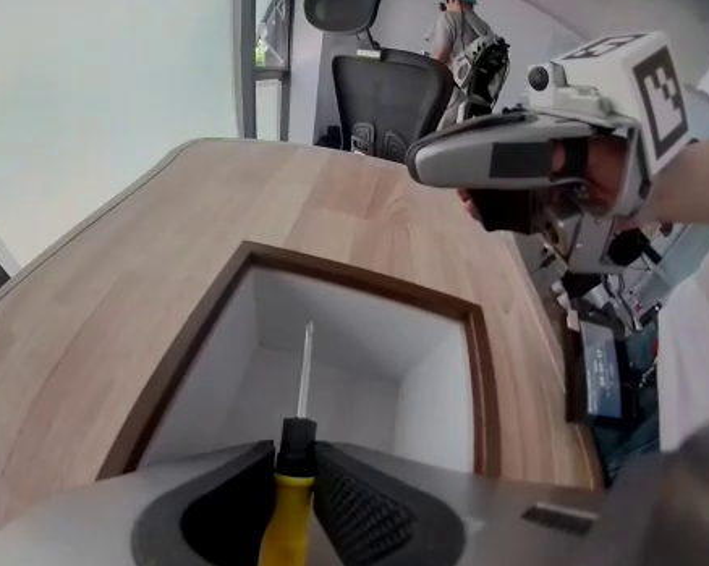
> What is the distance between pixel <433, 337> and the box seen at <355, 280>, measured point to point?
Close to 56 mm.
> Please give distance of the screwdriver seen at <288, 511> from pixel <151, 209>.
397 mm
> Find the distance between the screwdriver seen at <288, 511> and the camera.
I'd estimate 77 mm.
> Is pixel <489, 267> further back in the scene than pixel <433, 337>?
Yes.
